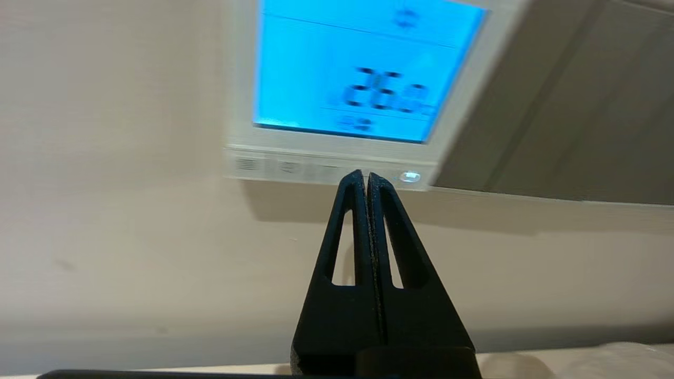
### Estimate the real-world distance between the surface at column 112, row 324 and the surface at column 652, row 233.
384 millimeters

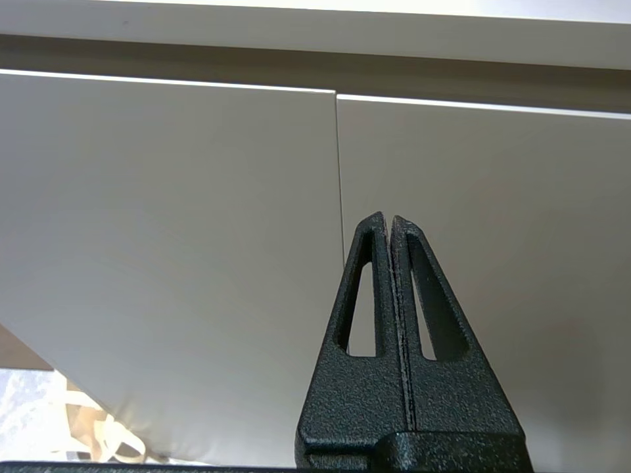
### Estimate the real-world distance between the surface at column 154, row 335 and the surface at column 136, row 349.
69 millimeters

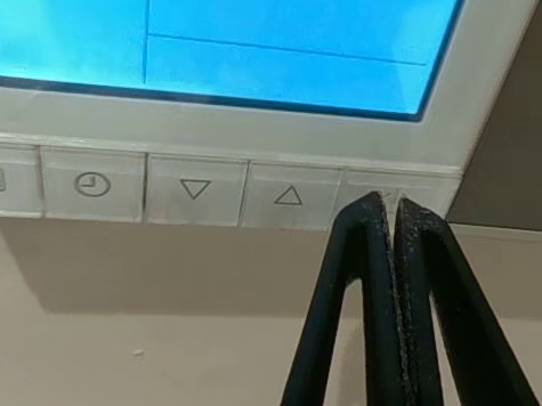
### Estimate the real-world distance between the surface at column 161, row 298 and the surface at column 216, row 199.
49 millimeters

